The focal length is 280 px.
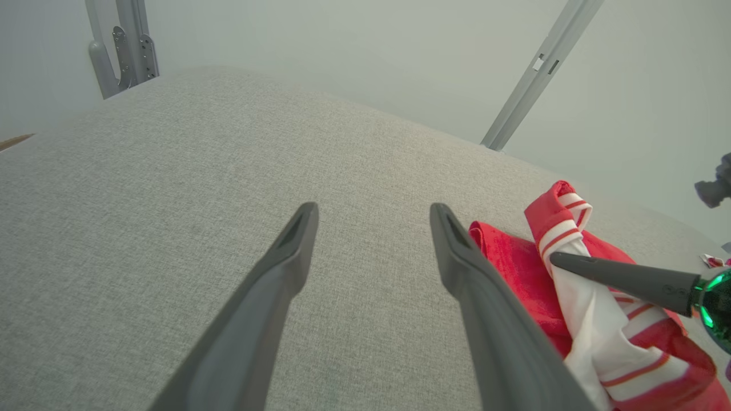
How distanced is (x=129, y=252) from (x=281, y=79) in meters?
0.36

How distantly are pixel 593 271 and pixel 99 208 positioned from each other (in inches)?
14.25

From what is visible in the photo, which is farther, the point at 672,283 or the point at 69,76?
the point at 69,76

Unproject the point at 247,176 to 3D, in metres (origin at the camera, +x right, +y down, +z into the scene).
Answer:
(-0.112, -0.017, 0.259)

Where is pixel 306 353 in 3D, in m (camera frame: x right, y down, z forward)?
(-0.038, 0.101, 0.173)

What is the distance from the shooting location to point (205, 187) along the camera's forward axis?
237 mm

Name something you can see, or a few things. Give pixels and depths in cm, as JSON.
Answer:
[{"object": "garment", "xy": [514, 268], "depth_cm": 25.5}]

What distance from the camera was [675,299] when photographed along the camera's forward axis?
14.9cm

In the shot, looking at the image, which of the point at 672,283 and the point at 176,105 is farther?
the point at 176,105

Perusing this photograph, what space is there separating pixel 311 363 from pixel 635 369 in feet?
0.64

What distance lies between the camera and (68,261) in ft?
0.56

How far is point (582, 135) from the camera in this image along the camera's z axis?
2.485ft

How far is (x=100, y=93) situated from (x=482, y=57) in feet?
3.12

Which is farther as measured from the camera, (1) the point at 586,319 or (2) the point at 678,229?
(2) the point at 678,229

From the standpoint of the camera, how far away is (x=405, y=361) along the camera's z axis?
0.18 meters

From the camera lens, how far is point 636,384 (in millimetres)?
156

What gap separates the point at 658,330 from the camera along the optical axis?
16.7 centimetres

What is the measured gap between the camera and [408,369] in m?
0.18
